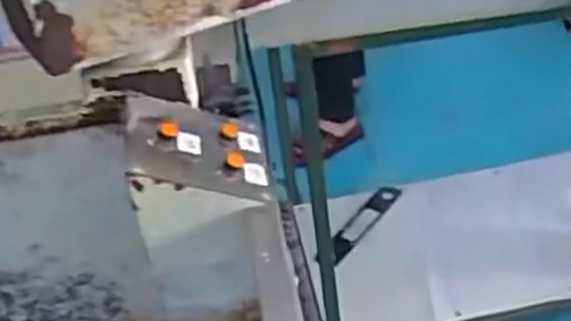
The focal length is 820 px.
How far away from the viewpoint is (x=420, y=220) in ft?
6.29

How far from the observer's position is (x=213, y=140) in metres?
0.75

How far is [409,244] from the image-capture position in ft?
6.23

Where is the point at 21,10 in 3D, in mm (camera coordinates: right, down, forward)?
(-215, -123, 688)

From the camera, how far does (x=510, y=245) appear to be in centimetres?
194.3

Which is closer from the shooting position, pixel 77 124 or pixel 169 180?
pixel 169 180

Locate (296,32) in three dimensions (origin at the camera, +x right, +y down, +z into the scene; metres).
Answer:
(0.018, -0.195, 1.249)

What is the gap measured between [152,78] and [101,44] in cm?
8.7

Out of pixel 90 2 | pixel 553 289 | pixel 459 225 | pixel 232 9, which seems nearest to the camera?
pixel 90 2

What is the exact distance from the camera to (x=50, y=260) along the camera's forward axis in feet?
2.85

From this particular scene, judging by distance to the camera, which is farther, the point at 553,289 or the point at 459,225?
the point at 459,225

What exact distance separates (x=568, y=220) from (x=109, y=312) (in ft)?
4.37

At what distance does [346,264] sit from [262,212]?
3.853ft

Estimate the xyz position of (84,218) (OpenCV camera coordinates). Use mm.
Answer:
(-199, 57, 843)

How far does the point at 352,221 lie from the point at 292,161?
366 mm

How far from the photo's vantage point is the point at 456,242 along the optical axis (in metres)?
1.92

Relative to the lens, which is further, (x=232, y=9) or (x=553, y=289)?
(x=553, y=289)

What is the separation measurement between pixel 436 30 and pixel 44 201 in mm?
652

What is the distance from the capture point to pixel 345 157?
2.27 metres

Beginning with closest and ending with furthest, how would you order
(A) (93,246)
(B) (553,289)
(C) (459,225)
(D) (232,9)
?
(D) (232,9) < (A) (93,246) < (B) (553,289) < (C) (459,225)

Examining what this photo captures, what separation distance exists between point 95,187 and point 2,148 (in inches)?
3.71

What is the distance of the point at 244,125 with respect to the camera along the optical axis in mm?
799

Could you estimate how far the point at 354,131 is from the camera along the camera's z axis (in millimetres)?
2284
